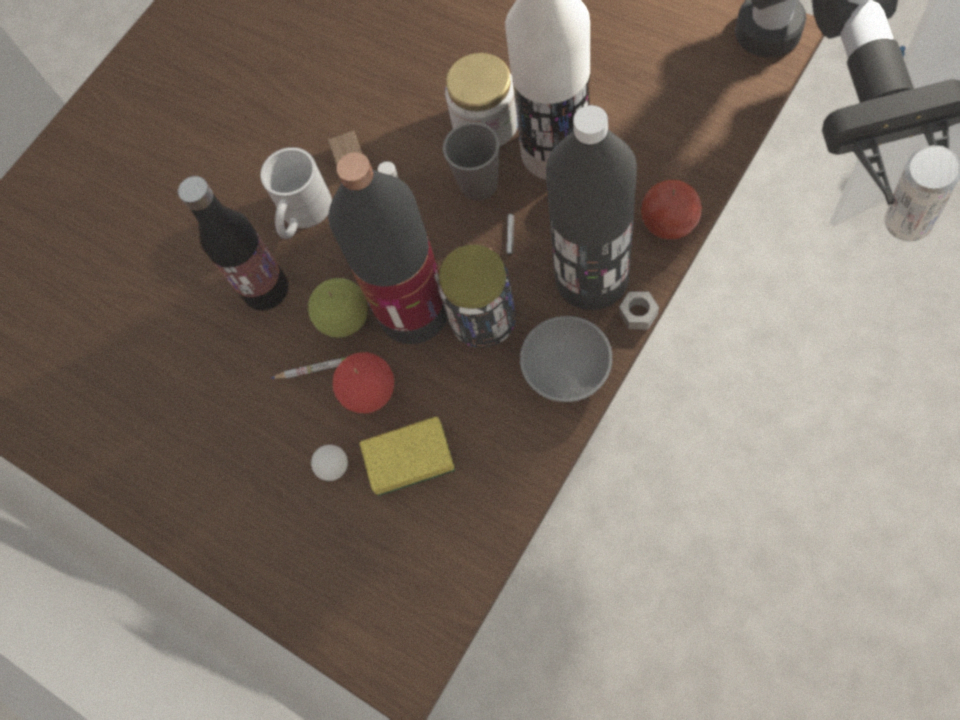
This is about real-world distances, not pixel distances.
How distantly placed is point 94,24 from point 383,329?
77.55 inches

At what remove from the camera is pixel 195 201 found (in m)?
0.96

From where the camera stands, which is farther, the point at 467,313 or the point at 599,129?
the point at 467,313

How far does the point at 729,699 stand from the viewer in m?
1.79

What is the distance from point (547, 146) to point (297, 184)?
0.33 metres

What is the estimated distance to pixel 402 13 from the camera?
1319 millimetres

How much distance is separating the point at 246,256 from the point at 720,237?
1.37 metres

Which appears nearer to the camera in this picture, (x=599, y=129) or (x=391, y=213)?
(x=599, y=129)

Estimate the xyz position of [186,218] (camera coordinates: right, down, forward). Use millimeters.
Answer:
(-382, -184, 1232)

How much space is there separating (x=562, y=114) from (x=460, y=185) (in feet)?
0.55

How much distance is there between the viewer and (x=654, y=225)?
3.623 ft

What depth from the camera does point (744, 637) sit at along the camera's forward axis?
182.5 cm

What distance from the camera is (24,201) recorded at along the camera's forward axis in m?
1.27

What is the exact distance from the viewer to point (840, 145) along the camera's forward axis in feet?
3.41

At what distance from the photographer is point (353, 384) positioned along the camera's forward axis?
3.442 ft

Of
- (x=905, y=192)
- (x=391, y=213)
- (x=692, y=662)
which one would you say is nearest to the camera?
(x=391, y=213)

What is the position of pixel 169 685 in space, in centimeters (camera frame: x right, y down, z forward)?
(-25.0, 26.2, 76.1)
